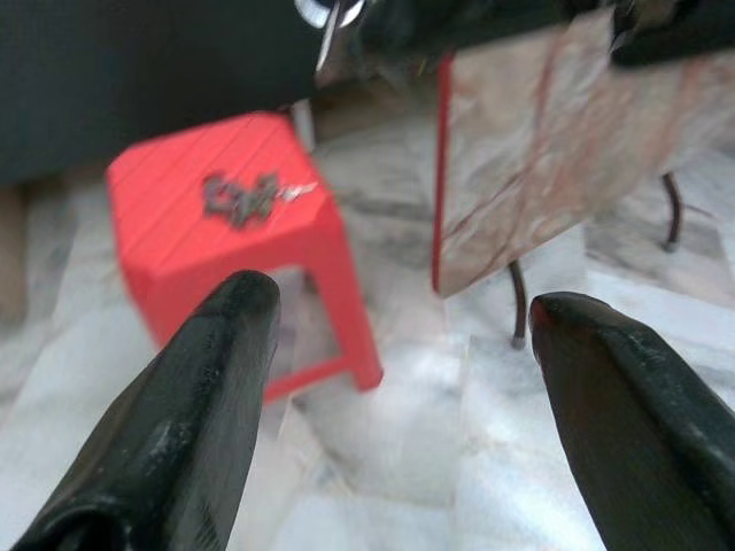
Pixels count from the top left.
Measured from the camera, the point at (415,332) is 98.8 centimetres away.
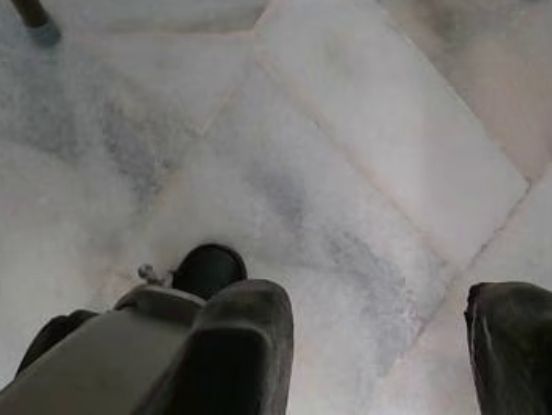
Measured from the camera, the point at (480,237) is 62.5 centimetres away.
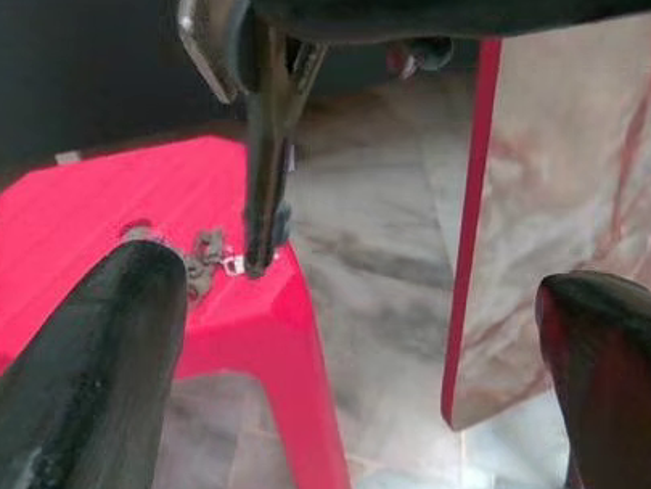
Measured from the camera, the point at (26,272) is 59.2 centimetres away.
